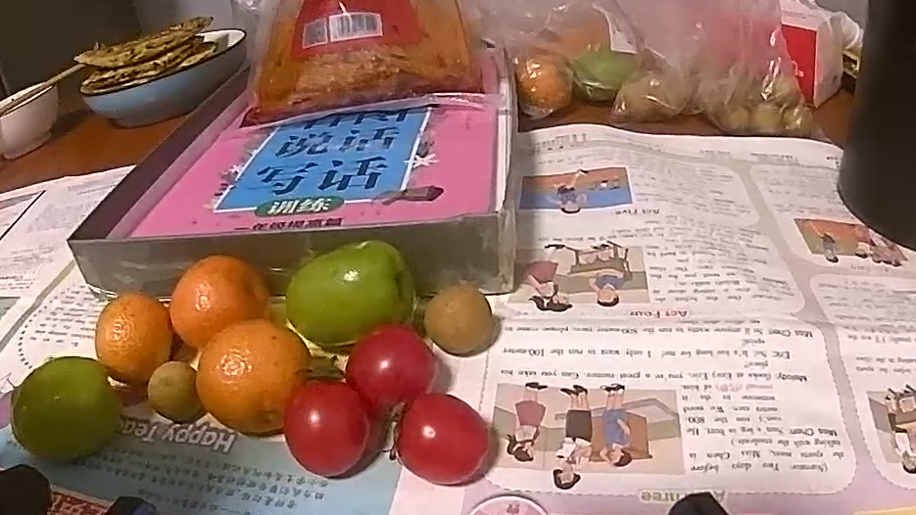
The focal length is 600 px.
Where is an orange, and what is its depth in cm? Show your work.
Position in the image: (253, 364)
Edges: (224, 424), (273, 323)
Size in pixels = √((273 - 224)² + (424 - 323)²) = 112 px
True size ≈ 3.9 cm
Depth = focal length × true size / size in pixels = 600 × 3.9 / 112 = 20.9 cm
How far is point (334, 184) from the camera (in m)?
0.341
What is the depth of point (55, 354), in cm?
27.0
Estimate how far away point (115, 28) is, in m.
1.197
